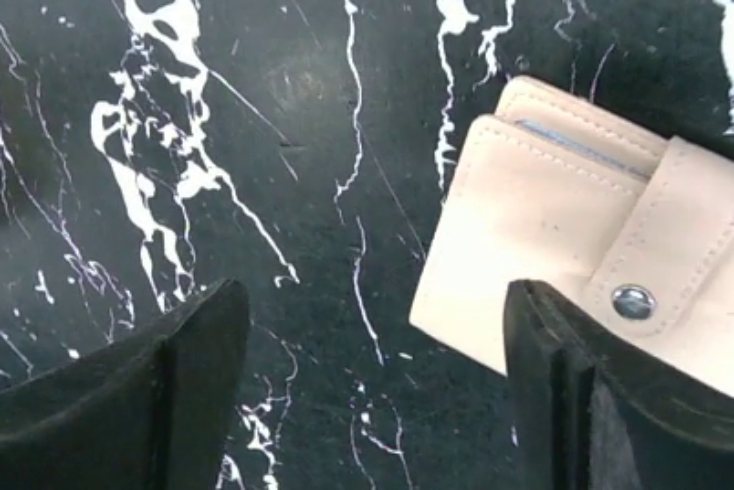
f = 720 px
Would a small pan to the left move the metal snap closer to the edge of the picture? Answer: Yes
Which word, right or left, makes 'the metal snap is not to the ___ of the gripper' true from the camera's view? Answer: Left
